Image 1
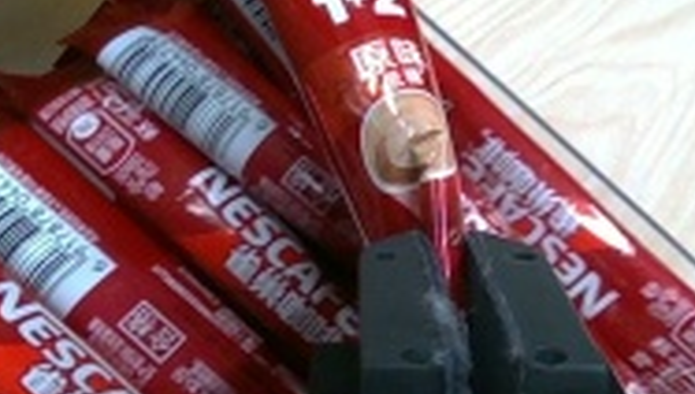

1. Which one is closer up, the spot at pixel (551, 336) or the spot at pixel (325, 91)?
spot at pixel (551, 336)
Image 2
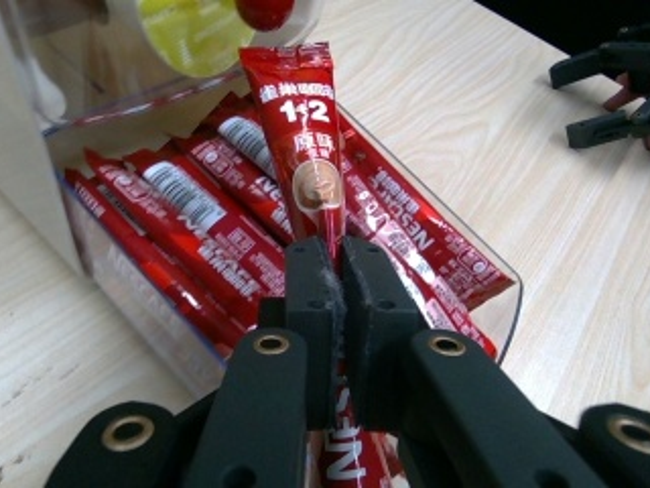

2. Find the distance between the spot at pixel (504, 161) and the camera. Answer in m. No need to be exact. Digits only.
0.36
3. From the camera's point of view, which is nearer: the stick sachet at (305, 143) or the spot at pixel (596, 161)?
stick sachet at (305, 143)
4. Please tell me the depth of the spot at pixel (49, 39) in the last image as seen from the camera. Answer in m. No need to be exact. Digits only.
0.11
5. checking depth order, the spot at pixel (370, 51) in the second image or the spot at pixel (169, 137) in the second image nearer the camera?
spot at pixel (169, 137) in the second image
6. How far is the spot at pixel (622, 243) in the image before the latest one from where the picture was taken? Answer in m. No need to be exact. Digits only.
0.15
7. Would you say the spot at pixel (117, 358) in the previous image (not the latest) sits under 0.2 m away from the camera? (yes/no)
yes
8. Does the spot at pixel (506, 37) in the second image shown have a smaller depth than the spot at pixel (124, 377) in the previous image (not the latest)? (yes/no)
no
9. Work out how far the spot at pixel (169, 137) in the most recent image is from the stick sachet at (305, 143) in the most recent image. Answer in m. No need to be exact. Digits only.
0.10
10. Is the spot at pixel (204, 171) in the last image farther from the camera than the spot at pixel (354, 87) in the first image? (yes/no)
yes
